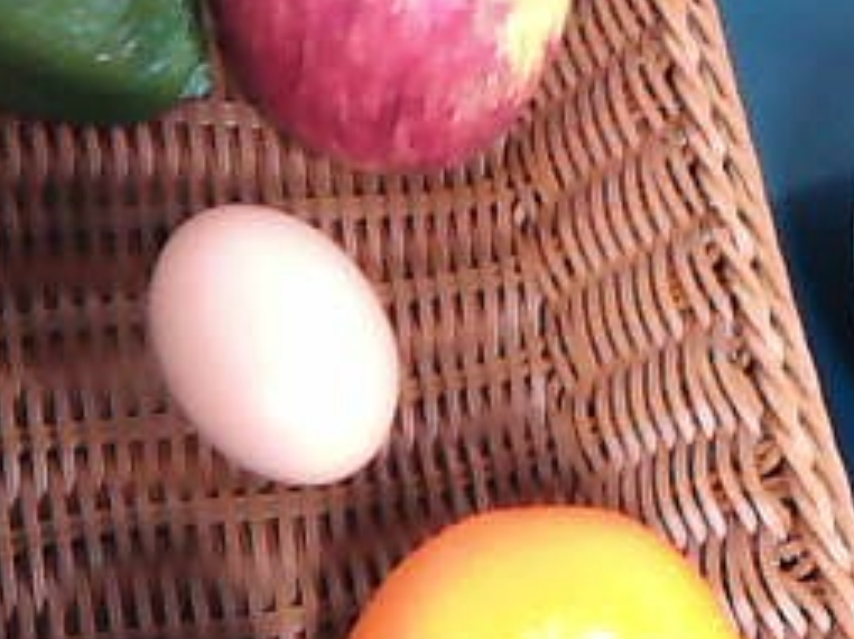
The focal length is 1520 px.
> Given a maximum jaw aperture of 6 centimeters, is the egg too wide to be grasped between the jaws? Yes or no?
no
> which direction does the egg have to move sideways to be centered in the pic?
right
